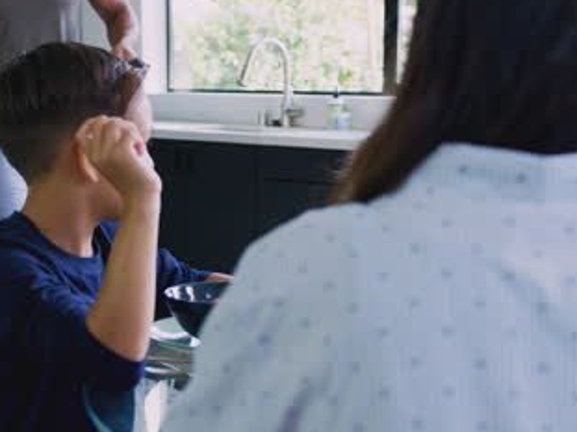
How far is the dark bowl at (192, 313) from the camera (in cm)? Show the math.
Endpoints: (164, 290), (225, 290)
Physical size ≈ 7.1 cm
Apparent size = 225 - 164 = 61 px
Focal length ≈ 980 px
Depth = focal length × physical size / apparent size = 980 × 7.1 / 61 = 114.1 cm
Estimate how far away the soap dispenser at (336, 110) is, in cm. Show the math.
Endpoints: (338, 84), (340, 129)
Physical size ≈ 16.7 cm
Apparent size = √((340 - 338)² + (129 - 84)²) = 45 px
Depth = focal length × physical size / apparent size = 980 × 16.7 / 45 = 363.7 cm
